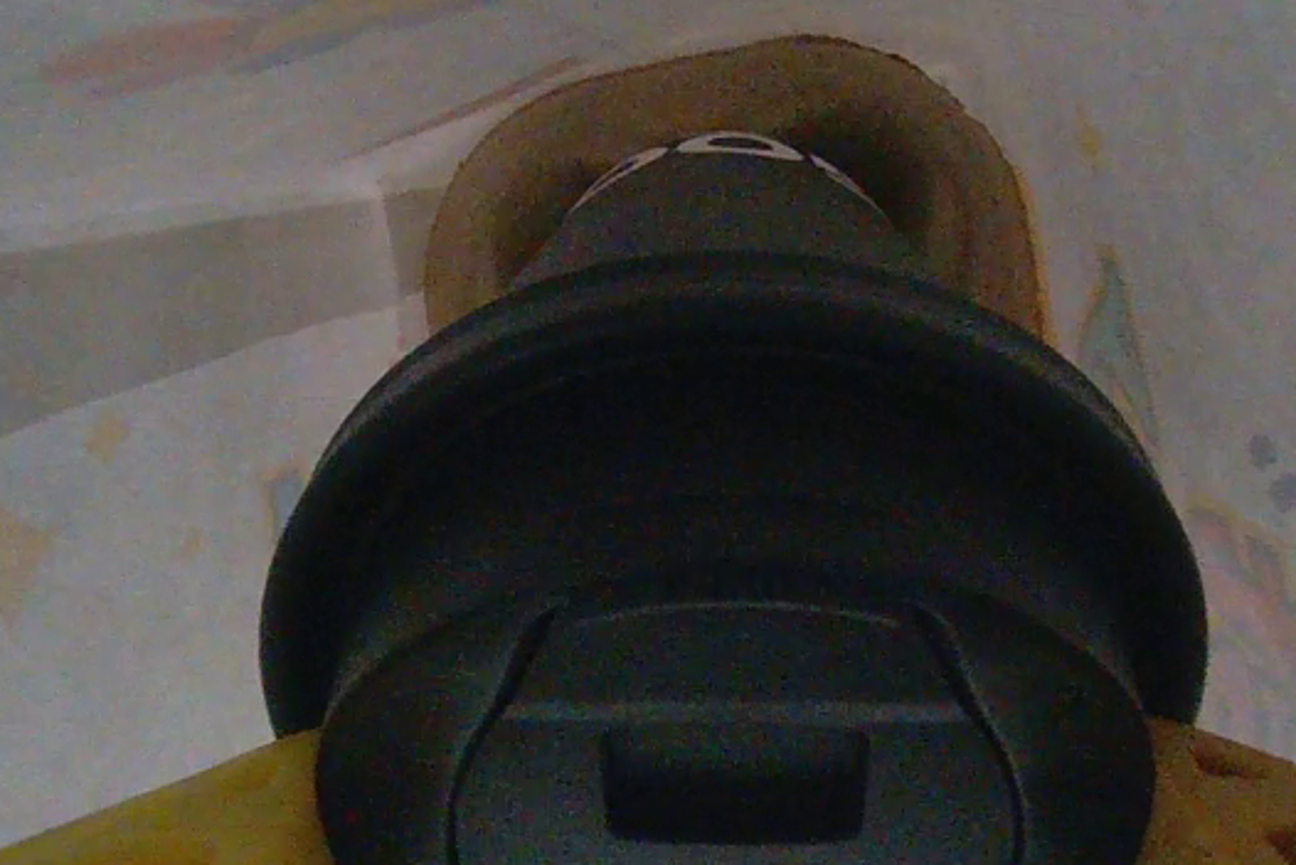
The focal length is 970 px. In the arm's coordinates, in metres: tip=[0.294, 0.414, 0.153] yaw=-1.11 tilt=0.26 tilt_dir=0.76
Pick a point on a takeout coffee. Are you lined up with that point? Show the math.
Takeout coffee: pixel (733, 637)
Where the gripper would land: (735, 782)
Offset right in the picture ~ 0.001 m
Offset up in the picture ~ 0.025 m
Picture right, in the arm's axes = (cos(yaw), sin(yaw)) = (cos(-1.11), sin(-1.11)) = (0.445, -0.896)
Picture up, in the arm's axes = (-sin(yaw), cos(yaw)) = (0.896, 0.445)
Move = offset right * picture right + offset up * picture up = 0.001 * (0.445, -0.896) + 0.025 * (0.896, 0.445) = (0.023, 0.010) m
New position = tip + move = (0.294, 0.414) + (0.023, 0.010) = (0.317, 0.424) m
Distance to move = sqrt(0.023**2 + 0.010**2) = 0.025 m
Lined up (within 0.02 m)? 0.025 >= 0.02, so no
